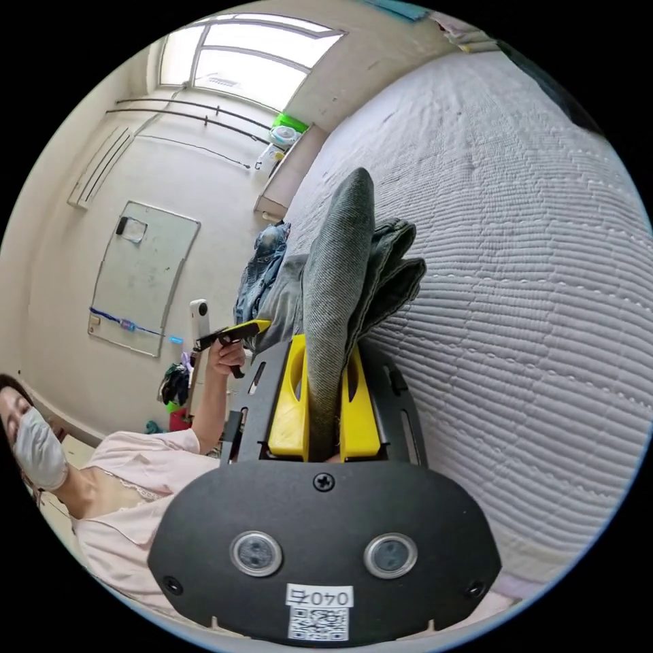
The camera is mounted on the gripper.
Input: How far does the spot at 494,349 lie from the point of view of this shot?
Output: 124 mm
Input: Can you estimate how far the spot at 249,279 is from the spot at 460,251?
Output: 1038 mm
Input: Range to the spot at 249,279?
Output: 1002 mm
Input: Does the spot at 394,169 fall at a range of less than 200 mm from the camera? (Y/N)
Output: N
